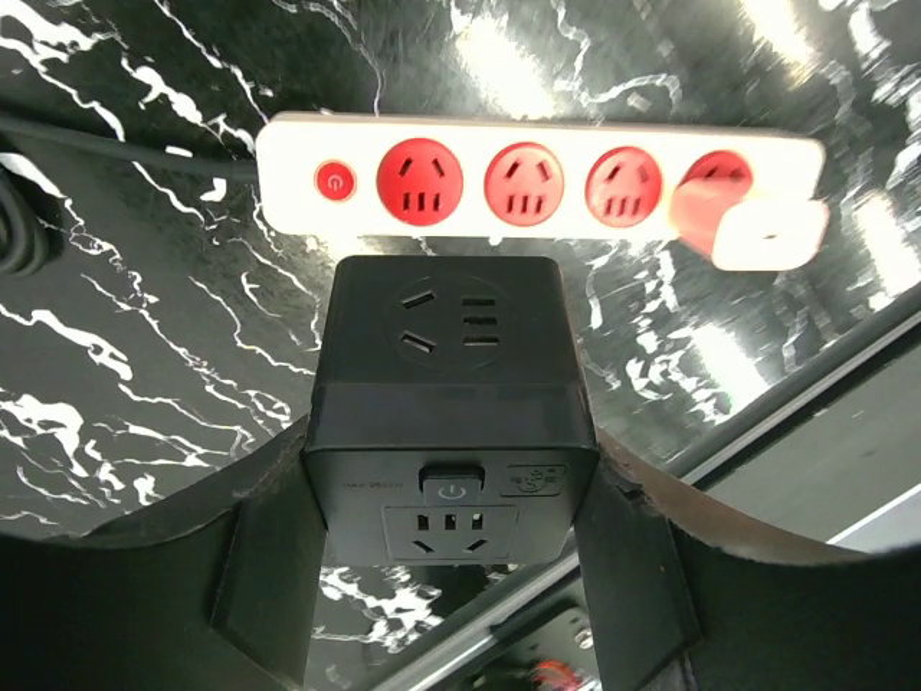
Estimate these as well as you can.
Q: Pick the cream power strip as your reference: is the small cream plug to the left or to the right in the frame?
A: right
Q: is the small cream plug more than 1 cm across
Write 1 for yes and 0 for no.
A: 1
